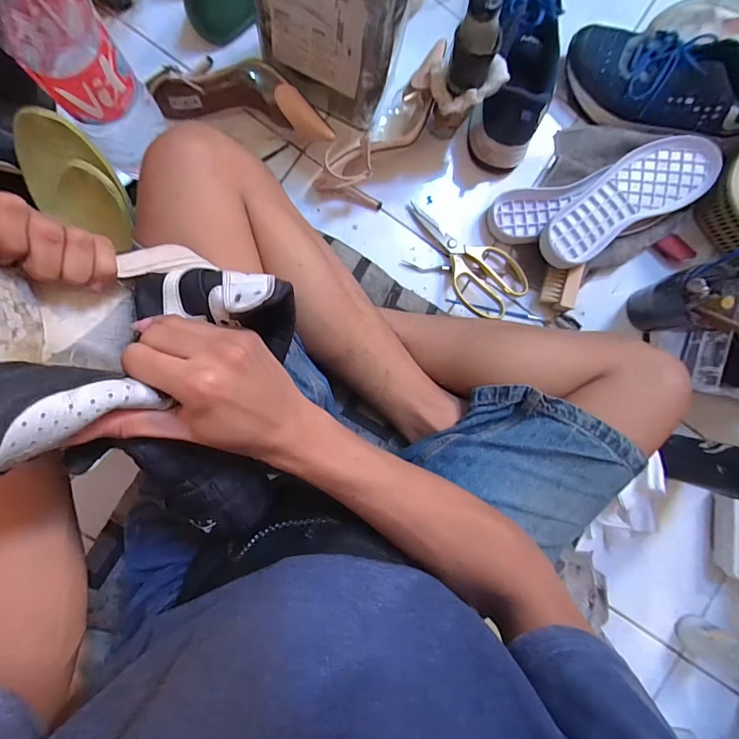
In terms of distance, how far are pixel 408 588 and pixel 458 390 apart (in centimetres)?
25.3

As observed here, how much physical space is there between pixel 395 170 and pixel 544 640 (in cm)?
59.8

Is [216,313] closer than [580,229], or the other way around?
[216,313]

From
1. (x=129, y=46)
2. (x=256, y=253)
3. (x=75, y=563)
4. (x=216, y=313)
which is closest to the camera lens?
(x=216, y=313)

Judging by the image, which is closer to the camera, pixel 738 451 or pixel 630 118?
pixel 738 451

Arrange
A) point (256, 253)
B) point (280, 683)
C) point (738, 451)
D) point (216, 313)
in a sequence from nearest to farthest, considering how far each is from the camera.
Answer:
1. point (280, 683)
2. point (216, 313)
3. point (256, 253)
4. point (738, 451)

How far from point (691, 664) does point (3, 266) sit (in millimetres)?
982

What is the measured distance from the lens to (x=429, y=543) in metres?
0.317

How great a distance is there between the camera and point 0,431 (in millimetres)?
173

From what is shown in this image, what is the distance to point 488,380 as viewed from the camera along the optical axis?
489 mm

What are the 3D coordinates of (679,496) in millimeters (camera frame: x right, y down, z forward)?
(456, 186, 600)

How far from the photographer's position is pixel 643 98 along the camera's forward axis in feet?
1.837

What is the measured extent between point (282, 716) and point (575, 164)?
0.702 meters

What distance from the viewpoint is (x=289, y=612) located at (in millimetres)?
248

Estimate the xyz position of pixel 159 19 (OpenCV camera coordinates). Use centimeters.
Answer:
(-28.7, -48.0, 55.1)

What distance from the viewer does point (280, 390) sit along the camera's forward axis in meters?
0.274

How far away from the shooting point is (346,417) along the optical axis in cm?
51.8

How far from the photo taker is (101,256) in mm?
273

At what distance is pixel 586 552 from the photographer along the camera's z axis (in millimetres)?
604

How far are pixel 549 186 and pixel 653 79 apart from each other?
0.573 feet

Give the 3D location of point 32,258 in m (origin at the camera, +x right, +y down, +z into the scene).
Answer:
(-0.207, -0.068, 0.244)

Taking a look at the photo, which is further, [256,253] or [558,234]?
[558,234]

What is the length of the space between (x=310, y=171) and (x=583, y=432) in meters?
0.484
